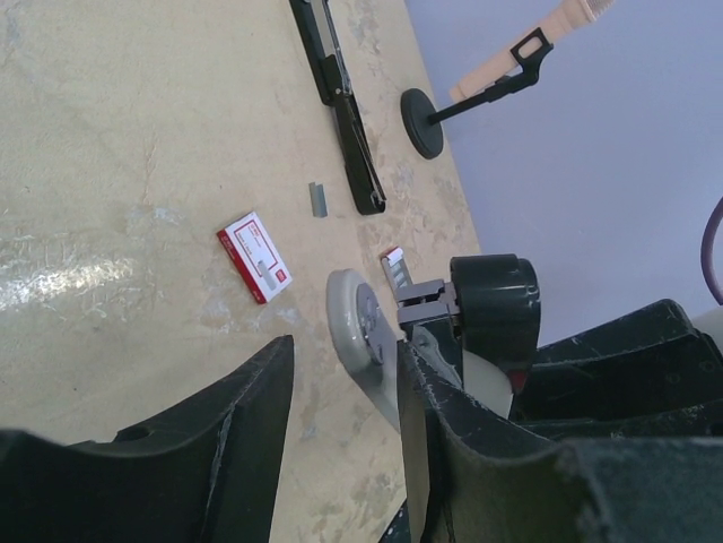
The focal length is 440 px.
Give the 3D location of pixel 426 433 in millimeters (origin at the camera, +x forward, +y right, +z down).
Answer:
(78, 10, 28)

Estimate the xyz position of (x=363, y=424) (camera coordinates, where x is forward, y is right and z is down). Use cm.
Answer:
(44.3, -0.6, 15.0)

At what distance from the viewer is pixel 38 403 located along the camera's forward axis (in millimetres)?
229

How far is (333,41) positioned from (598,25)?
0.461 metres

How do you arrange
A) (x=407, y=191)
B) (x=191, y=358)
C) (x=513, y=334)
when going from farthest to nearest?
(x=407, y=191)
(x=191, y=358)
(x=513, y=334)

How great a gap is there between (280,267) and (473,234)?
0.524m

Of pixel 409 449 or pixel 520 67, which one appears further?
pixel 520 67

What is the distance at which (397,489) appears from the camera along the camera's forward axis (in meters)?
0.467

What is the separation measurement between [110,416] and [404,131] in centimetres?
55.4

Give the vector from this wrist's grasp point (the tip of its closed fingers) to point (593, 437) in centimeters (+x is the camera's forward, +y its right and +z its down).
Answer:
(4.1, 10.5, 4.6)

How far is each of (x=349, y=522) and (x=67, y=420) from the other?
0.262 meters

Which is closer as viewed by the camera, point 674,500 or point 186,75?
point 674,500

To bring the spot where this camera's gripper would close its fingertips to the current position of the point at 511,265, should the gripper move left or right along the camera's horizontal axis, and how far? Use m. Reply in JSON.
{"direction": "right", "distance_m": 0.052}

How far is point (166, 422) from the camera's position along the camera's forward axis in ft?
0.254

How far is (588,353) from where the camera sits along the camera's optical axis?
207 millimetres

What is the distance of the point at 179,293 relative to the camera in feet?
1.011

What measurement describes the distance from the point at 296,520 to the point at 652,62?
0.778 meters

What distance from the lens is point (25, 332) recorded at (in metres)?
0.231

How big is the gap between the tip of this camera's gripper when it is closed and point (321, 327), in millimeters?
278

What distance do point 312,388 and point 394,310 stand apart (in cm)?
17.5

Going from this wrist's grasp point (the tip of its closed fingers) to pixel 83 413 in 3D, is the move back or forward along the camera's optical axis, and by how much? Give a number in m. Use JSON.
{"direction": "forward", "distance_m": 0.096}

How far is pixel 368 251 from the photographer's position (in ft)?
1.705

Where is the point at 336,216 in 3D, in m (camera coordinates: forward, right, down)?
(0.480, -0.035, -0.063)

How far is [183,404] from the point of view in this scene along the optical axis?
0.089m

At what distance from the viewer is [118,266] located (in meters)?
0.278

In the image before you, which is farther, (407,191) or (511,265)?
(407,191)

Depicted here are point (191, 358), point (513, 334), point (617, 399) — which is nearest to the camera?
point (513, 334)
